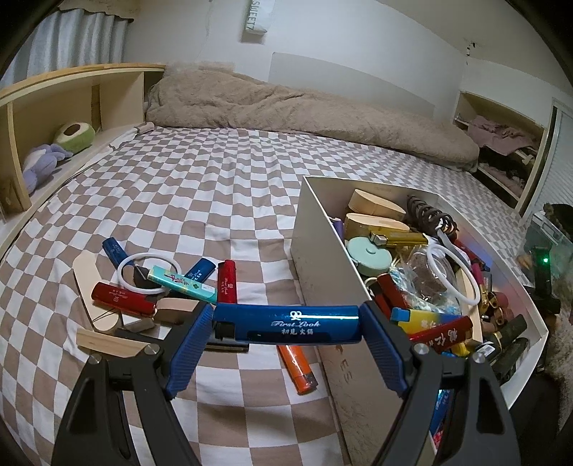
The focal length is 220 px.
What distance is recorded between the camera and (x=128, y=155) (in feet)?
1.57

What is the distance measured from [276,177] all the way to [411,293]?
0.41 meters

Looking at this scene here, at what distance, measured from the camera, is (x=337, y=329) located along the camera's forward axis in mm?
106

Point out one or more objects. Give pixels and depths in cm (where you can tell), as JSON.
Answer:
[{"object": "beige blanket", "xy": [286, 108], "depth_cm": 83.9}, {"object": "white ring", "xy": [148, 269]}, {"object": "orange lighter", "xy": [297, 366], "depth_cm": 18.3}, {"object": "wooden shelf", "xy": [53, 108]}, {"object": "white box", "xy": [322, 250], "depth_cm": 20.3}, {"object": "teal lighter", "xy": [182, 283], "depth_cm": 21.6}]

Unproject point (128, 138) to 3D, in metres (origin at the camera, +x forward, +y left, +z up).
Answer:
(0.557, 0.542, 0.375)

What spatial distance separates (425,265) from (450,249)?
7.7cm

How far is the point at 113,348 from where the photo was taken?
5.46 inches

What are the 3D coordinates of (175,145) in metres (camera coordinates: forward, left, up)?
(0.577, 0.339, 0.313)

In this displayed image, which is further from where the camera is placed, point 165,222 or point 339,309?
point 165,222

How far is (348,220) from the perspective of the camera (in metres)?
0.24

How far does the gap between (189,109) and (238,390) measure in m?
0.95

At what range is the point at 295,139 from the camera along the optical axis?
2.538 feet

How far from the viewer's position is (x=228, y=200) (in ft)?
1.33

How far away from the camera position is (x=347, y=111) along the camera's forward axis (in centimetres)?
88.3

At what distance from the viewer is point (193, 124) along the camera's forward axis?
2.444ft

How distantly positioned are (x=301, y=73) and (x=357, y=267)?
1.22m

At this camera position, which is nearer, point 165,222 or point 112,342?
point 112,342

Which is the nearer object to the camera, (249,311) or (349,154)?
(249,311)
